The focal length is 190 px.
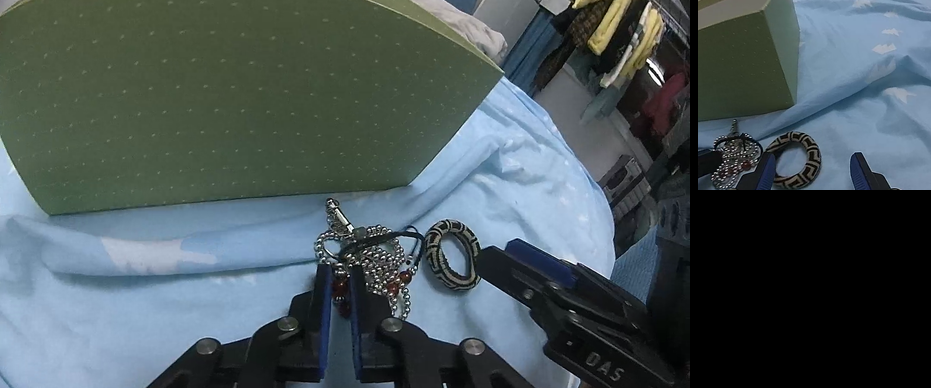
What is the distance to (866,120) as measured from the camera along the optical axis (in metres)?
0.167

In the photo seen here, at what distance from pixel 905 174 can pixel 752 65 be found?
15.0 centimetres

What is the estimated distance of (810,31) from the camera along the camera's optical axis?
30.9 cm

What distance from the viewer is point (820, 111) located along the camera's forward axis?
182 millimetres

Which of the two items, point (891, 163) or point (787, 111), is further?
point (787, 111)

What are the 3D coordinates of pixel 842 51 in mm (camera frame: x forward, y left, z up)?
(251, -38, 58)

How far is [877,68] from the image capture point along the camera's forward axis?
0.579 ft

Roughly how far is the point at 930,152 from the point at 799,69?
17.4 cm

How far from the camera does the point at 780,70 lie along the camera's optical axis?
0.521 feet

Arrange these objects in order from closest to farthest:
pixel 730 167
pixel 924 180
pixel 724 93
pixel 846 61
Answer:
1. pixel 924 180
2. pixel 730 167
3. pixel 724 93
4. pixel 846 61

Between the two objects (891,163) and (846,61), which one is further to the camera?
(846,61)

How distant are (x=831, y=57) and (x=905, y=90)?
10.6 cm

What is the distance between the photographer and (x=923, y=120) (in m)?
0.144

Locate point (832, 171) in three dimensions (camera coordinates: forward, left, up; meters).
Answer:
(0.139, -0.014, -0.059)

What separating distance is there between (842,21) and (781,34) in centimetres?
18.9

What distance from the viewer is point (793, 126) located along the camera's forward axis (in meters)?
0.175

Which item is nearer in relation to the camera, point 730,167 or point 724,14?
point 730,167

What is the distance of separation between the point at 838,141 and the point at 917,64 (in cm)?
11.4

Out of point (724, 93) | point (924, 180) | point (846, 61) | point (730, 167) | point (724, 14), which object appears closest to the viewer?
point (924, 180)

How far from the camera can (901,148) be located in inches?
5.42

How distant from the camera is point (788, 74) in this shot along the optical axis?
0.177 metres

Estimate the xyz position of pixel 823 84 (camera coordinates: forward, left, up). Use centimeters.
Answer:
(20.9, -0.9, 1.1)

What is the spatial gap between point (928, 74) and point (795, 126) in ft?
0.494
